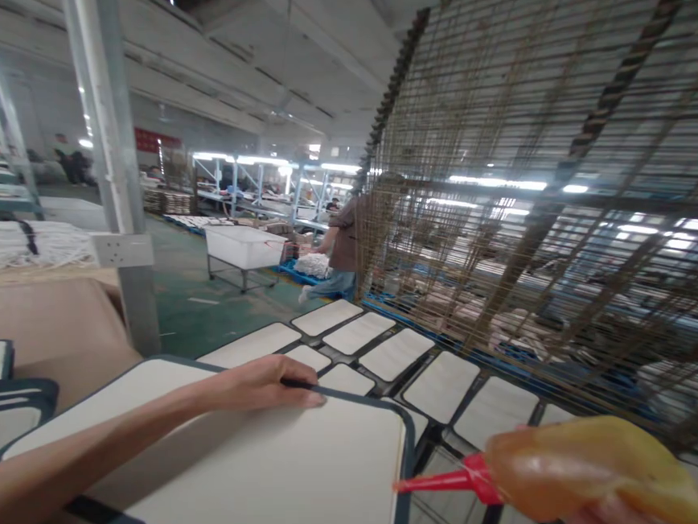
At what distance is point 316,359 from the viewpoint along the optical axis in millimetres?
768

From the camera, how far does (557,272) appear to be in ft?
9.790

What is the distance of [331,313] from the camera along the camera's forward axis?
3.422ft

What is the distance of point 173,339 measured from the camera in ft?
5.085

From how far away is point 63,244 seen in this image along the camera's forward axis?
47.49 inches

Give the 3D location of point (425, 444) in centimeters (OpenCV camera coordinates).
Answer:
(16.7, 53.3, 51.7)

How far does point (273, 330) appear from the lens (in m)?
0.910

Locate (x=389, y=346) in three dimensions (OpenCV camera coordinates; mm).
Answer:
(146, 406, 882)

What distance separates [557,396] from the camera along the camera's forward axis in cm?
70.4

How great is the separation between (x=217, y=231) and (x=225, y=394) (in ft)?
8.356

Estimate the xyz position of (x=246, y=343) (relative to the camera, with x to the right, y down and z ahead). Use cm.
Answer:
(-35.1, 36.7, 83.8)

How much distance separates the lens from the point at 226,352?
30.66 inches

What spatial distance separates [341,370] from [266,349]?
260mm

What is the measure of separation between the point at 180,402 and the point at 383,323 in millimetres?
907

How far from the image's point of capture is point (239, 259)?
2.381 m
